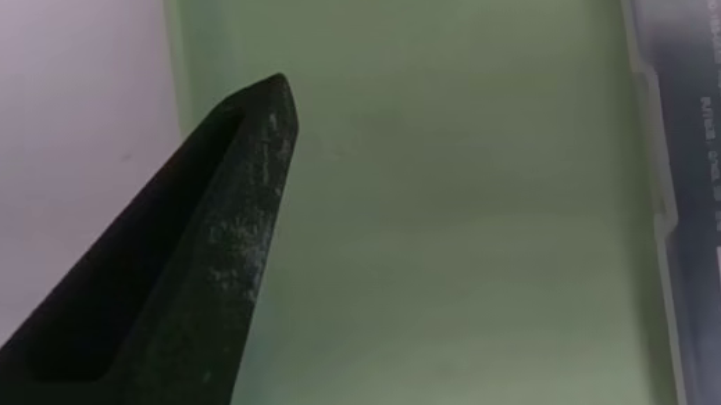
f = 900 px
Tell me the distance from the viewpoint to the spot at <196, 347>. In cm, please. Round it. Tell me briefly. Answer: Somewhere near 9 cm.
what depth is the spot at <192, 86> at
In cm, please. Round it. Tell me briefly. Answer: Depth: 19 cm.
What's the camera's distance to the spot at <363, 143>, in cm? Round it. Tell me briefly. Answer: Around 18 cm.
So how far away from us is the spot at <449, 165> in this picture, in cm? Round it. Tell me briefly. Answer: About 18 cm from the camera.
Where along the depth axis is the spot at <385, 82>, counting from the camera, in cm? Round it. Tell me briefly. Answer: Depth: 18 cm.
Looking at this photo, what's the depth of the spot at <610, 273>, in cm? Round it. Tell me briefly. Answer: About 17 cm from the camera.
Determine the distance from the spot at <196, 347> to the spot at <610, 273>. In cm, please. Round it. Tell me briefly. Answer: Around 10 cm, point to point.
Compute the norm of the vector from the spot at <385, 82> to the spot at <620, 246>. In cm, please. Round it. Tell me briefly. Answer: Straight line: 6 cm.
